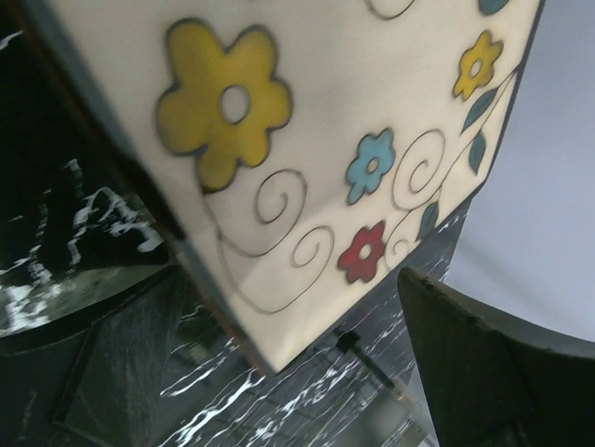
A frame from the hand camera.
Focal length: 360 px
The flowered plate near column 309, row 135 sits 0.06 m from the gripper's fingertips.
